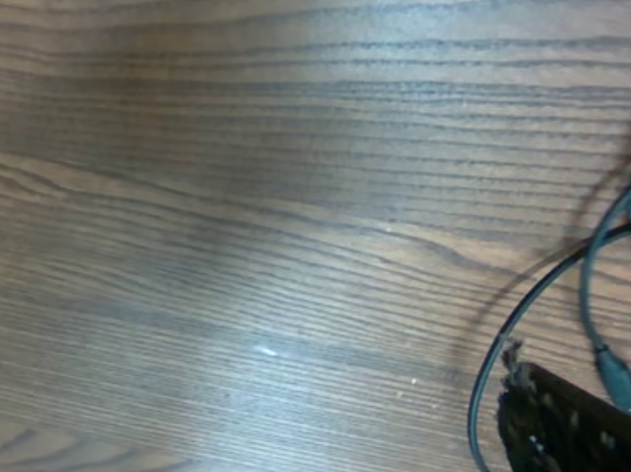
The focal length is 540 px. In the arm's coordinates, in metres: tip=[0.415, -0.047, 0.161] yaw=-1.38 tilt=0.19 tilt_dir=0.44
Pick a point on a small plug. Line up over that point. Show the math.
Small plug: pixel (615, 373)
Spot straight below the gripper: (262, 170)
Error right in the image: about 0.186 m
Error up in the image: about -0.104 m
Image right, in the arm's axes = (cos(yaw), sin(yaw)) = (cos(-1.38), sin(-1.38)) = (0.190, -0.982)
Image up, in the arm's axes = (-sin(yaw), cos(yaw)) = (0.982, 0.190)
Move = error right * image right + error up * image up = 0.186 * (0.190, -0.982) + (-0.104) * (0.982, 0.190) = (-0.067, -0.202) m
Target = tip + move = (0.415, -0.047) + (-0.067, -0.202) = (0.348, -0.249) m
Distance to move = sqrt((-0.067)^2 + (-0.202)^2) = 0.213 m
Already lined up (within 0.02 m)? 0.213 >= 0.02, so no
